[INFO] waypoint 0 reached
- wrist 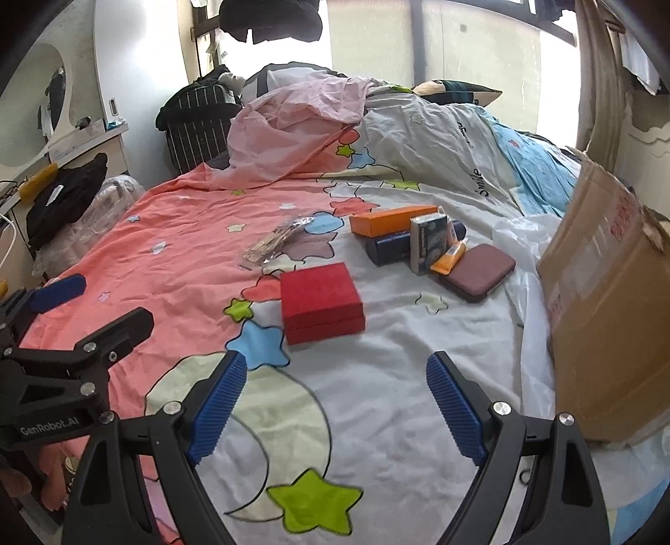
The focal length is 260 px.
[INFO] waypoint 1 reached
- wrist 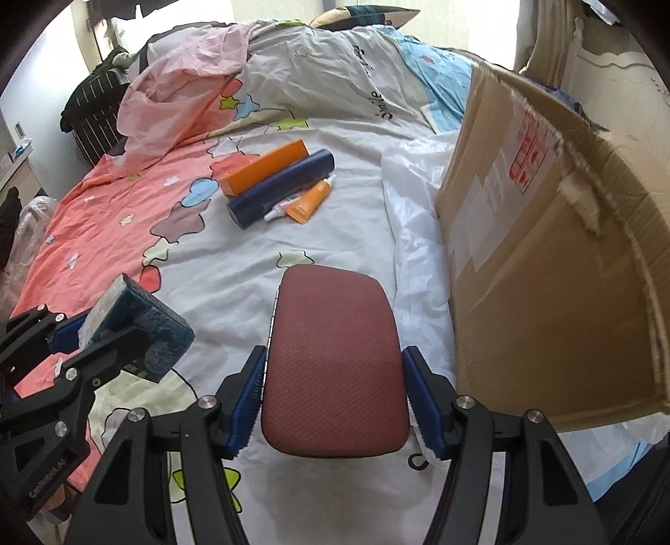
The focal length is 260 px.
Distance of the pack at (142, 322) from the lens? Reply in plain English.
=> 0.101 m, roughly.
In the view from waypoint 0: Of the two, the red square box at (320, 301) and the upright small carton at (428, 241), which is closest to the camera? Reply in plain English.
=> The red square box is nearer the lens.
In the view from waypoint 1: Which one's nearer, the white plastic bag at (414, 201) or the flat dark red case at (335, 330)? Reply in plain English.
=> Looks like the flat dark red case.
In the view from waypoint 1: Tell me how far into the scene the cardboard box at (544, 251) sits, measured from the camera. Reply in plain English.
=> Its depth is about 0.077 m.
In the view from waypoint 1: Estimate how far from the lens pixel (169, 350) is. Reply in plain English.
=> 0.124 m or so.
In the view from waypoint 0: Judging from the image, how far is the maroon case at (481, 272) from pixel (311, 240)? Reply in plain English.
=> Around 0.222 m.
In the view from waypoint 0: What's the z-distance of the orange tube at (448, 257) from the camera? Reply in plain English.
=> I'd estimate 0.272 m.
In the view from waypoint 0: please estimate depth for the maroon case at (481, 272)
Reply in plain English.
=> The depth is 0.260 m.
